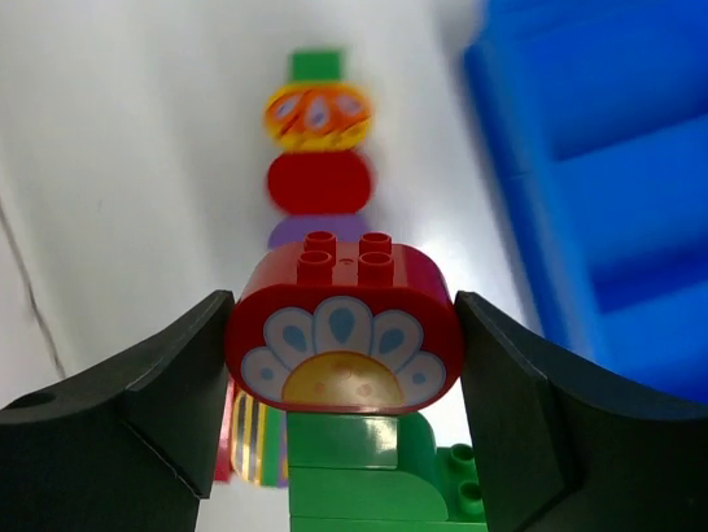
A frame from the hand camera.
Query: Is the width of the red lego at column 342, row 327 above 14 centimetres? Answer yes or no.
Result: No
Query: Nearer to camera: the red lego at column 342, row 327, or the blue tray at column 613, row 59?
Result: The red lego
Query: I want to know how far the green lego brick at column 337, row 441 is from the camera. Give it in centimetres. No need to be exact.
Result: Approximately 14 centimetres
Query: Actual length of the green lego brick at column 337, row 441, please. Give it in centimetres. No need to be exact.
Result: Approximately 3 centimetres
